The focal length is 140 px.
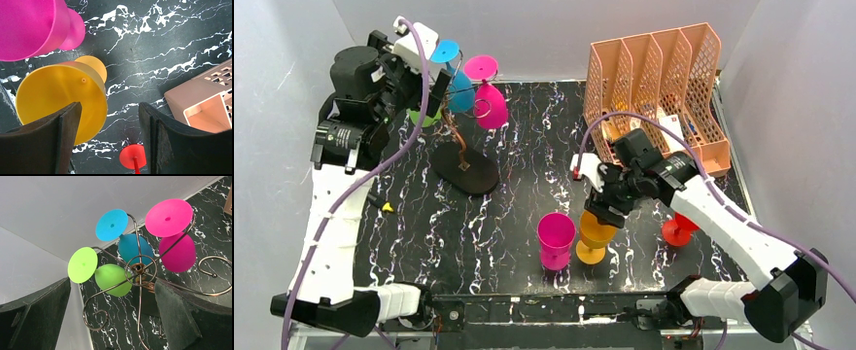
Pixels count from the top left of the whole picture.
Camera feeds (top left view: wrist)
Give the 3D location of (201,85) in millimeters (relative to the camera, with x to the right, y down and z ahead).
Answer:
(155, -5, 259)

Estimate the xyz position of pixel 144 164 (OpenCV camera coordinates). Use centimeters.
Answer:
(7.0, 19.1, 35.4)

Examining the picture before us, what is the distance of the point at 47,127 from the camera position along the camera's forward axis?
7.9cm

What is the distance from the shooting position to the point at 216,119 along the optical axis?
0.269 metres

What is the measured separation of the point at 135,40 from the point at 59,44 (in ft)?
0.550

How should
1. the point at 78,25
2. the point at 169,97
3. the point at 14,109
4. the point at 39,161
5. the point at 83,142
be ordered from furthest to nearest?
1. the point at 14,109
2. the point at 169,97
3. the point at 78,25
4. the point at 83,142
5. the point at 39,161

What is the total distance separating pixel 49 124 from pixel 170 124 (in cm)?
7.2

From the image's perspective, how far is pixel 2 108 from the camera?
30.1 centimetres

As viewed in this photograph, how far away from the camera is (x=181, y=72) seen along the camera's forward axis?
0.294 meters

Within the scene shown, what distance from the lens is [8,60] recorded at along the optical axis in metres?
0.117

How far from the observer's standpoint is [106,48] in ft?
0.907

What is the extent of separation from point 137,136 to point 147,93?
0.107 metres

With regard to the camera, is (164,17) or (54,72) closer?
(54,72)

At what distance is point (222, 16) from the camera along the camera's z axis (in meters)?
0.267

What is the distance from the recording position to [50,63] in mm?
280

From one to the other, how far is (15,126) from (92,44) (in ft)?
0.825

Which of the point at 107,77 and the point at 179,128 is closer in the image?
the point at 179,128

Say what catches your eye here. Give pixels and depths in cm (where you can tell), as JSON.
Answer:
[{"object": "red glass", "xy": [133, 156]}, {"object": "upright magenta glass", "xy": [32, 25]}, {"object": "peach slotted organizer", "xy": [203, 98], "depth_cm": 22.2}, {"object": "upright orange wine glass", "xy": [61, 101]}]
